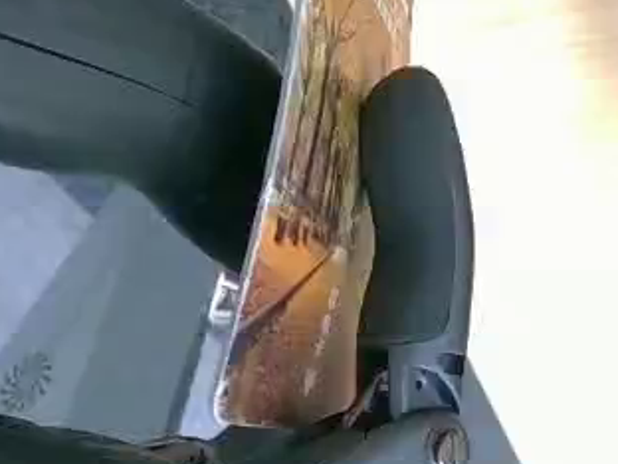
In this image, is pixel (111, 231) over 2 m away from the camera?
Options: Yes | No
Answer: No
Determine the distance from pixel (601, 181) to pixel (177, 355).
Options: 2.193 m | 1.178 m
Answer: 1.178 m
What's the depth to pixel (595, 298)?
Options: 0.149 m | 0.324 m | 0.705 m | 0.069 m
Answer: 0.324 m
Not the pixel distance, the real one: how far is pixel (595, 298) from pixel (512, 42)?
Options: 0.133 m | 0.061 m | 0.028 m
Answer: 0.133 m
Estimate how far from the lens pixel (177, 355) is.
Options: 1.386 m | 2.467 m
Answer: 1.386 m
